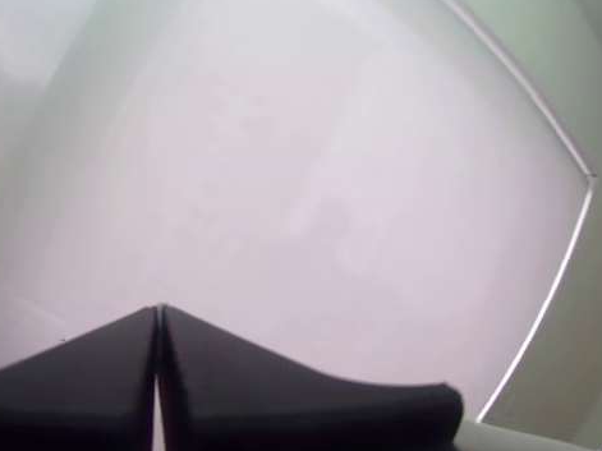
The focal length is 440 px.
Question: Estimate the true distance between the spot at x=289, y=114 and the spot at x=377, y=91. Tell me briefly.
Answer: The 3D distance between the spot at x=289, y=114 and the spot at x=377, y=91 comes to 19.7 cm.

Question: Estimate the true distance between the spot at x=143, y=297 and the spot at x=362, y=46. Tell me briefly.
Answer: The 3D distance between the spot at x=143, y=297 and the spot at x=362, y=46 comes to 62.6 cm.

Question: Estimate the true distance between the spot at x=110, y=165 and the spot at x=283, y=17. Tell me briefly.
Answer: The 3D distance between the spot at x=110, y=165 and the spot at x=283, y=17 comes to 41.2 cm.

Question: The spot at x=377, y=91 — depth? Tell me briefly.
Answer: The spot at x=377, y=91 lies at roughly 83.7 cm from the camera.

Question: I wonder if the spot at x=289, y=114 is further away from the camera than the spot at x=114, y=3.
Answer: Yep.

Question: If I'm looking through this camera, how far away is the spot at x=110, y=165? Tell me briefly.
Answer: The range from the camera to the spot at x=110, y=165 is 67.3 cm.

